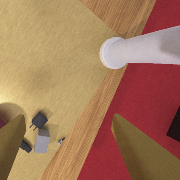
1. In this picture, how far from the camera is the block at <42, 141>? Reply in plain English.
Around 361 mm.
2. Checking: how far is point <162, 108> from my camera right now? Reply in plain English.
The camera is 1435 mm from point <162, 108>.
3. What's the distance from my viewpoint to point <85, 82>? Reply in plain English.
I'd say 424 mm.
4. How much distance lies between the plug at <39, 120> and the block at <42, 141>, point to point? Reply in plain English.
Looks like 53 mm.
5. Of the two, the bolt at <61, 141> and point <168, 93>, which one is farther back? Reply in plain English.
Farther: point <168, 93>
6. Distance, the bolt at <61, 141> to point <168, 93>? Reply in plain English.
Straight line: 1289 mm.
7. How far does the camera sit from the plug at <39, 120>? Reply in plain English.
I'd estimate 364 mm.
